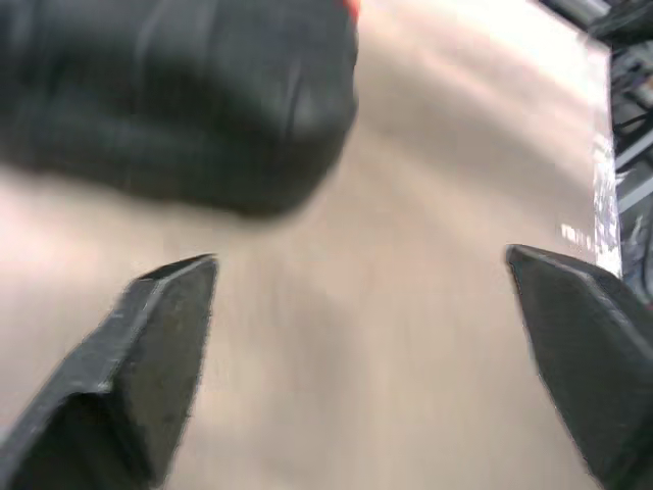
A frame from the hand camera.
Query: I'm trying to figure out if point column 382, row 207 or point column 539, row 91 is closer to the camera. Which?
Result: point column 382, row 207
Query: I'm trying to figure out if point column 302, row 368 or point column 600, row 307 is closer to the camera. Which?
Result: point column 600, row 307
Query: Checking: how far is point column 70, row 193 from my camera right now? Round it.
Result: 5 inches
